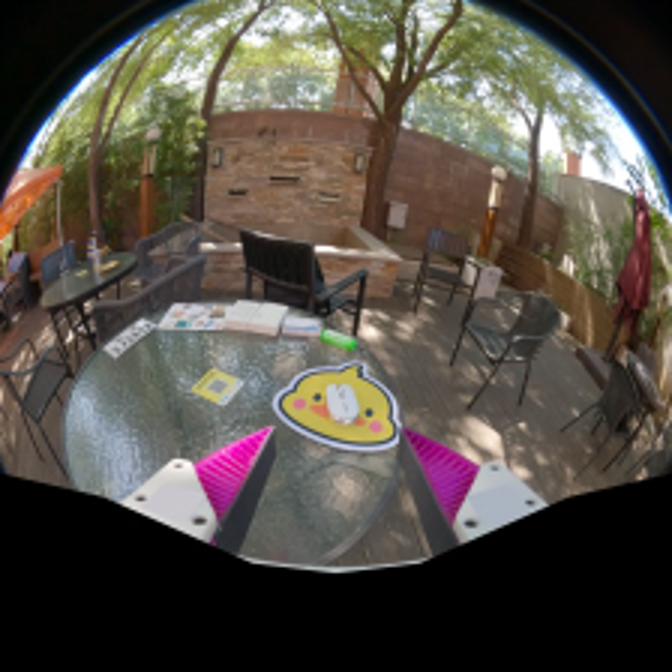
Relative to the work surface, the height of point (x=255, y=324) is 1.8 centimeters.
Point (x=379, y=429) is 0.0 centimeters above the work surface.
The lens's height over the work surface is 38.6 centimeters.
